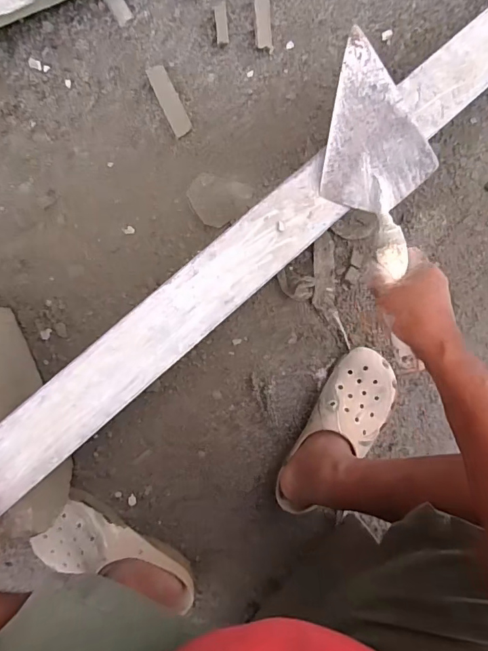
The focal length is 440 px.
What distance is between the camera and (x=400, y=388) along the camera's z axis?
0.739 m

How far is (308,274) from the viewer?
0.717 metres

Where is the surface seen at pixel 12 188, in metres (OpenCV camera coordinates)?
(-0.355, -0.209, 0.668)

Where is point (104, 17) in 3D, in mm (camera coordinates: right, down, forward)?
(-218, -480, 674)

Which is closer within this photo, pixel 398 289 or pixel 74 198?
pixel 398 289

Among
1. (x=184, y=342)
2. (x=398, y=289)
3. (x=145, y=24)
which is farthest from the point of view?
(x=145, y=24)

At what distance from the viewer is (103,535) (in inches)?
25.71

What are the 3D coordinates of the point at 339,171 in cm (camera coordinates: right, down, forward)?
(11.2, -18.0, 50.9)

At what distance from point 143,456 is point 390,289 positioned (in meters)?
0.475

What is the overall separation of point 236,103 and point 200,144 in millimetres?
89

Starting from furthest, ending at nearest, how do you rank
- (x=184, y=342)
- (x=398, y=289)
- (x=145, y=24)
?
(x=145, y=24)
(x=184, y=342)
(x=398, y=289)

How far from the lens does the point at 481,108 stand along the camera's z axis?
0.751m

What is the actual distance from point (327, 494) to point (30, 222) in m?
0.601

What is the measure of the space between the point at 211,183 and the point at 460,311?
1.538 ft

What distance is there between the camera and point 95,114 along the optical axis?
27.10 inches

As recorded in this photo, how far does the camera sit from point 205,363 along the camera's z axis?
27.85 inches

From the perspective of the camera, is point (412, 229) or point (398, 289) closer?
point (398, 289)

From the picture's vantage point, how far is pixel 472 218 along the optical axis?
748mm

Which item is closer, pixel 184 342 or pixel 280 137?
pixel 184 342

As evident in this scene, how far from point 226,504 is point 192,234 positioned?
0.446 metres

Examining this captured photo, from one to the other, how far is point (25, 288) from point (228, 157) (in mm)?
381

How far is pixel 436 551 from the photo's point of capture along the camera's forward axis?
18.23 inches

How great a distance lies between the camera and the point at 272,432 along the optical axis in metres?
0.720
